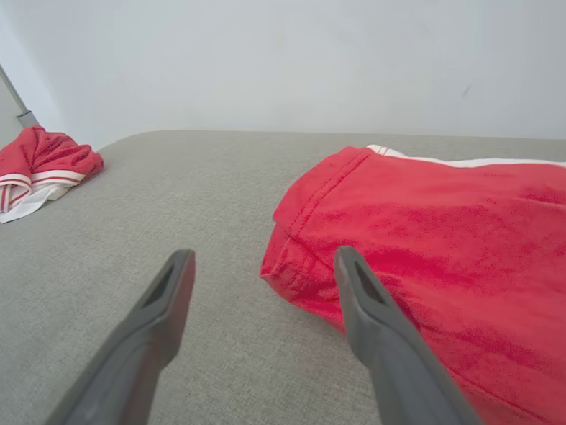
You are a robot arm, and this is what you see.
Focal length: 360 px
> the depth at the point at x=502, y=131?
50.4 cm
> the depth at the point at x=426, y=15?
48.7 cm
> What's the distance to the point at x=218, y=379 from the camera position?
19.5 cm
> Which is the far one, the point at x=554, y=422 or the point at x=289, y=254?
The point at x=289, y=254
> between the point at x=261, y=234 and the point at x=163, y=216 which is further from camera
The point at x=163, y=216
